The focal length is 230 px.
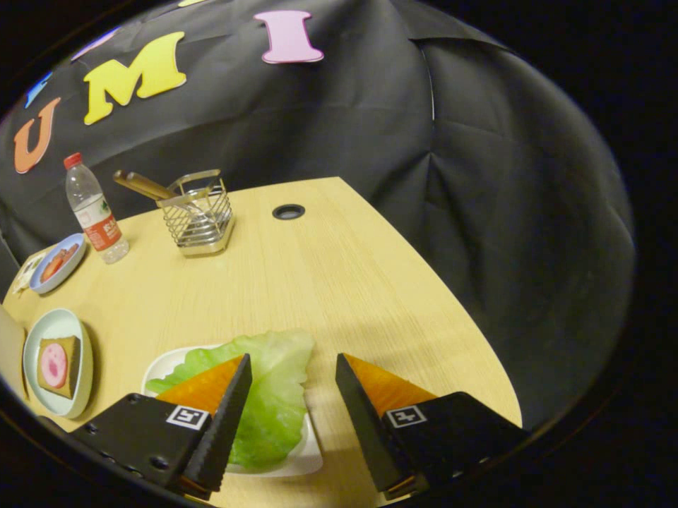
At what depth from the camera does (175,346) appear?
0.530 feet

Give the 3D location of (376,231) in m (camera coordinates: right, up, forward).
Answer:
(0.056, 0.039, 0.339)

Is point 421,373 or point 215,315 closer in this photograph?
point 421,373

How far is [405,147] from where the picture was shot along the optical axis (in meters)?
0.63

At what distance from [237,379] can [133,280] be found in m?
0.28

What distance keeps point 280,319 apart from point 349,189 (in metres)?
0.36

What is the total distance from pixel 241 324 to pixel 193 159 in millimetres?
563

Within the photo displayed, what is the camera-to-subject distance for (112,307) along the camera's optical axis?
17.9cm

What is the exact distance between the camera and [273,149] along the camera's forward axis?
0.56 meters

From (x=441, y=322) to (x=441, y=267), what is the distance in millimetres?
563

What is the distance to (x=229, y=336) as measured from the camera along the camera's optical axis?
0.600 feet

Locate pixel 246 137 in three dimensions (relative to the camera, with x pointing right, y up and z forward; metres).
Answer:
(-0.238, 0.372, 0.506)

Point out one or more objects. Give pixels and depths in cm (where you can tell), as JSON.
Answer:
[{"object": "wire basket", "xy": [199, 218]}, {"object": "water bottle", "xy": [92, 208]}, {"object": "plate", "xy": [55, 329]}, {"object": "white tray", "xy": [302, 459]}, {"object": "lettuce leaf", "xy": [272, 396]}, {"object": "pale wooden worktop", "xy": [337, 281], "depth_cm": 25.2}]

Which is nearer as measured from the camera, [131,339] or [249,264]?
[131,339]

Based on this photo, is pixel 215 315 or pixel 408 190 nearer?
pixel 215 315

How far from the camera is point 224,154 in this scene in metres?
0.51

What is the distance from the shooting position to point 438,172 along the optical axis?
2.025 feet

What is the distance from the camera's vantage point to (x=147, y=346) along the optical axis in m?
0.15
